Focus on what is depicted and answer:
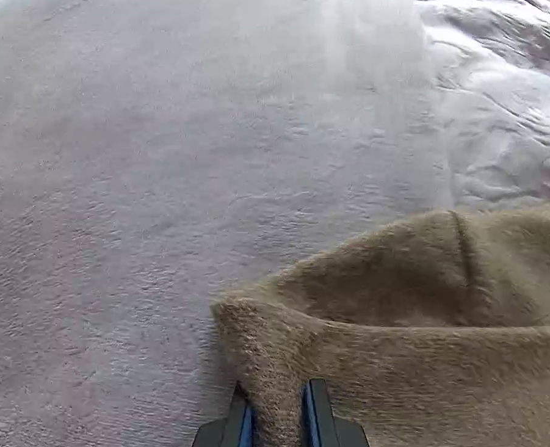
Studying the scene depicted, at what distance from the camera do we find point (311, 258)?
141mm

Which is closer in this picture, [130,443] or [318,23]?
[130,443]

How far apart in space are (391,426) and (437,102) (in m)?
0.19

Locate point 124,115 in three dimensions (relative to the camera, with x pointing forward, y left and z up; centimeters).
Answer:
(17.7, 7.5, 5.7)

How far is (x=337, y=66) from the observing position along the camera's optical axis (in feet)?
0.71

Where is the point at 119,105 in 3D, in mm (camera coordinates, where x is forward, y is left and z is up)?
(179, 80, 64)

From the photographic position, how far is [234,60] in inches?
8.11

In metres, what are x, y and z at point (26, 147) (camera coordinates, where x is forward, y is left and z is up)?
(0.161, 0.125, 0.045)

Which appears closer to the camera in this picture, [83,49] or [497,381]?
[497,381]

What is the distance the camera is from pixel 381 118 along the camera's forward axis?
20.1 cm

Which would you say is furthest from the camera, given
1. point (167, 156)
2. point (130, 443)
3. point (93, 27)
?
point (93, 27)

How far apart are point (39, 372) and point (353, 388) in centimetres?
11.7

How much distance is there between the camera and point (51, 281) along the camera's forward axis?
0.13 m

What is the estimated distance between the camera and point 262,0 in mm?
245

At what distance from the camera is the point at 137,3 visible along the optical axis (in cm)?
22.8

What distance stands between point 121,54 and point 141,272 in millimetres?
141

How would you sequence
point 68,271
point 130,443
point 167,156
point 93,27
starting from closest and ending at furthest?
1. point 130,443
2. point 68,271
3. point 167,156
4. point 93,27

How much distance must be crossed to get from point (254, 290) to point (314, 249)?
0.03m

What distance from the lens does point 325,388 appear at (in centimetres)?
10.6

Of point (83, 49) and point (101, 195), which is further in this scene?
point (83, 49)

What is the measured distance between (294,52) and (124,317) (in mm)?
179

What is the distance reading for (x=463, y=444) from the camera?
107 millimetres

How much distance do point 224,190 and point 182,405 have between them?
90mm
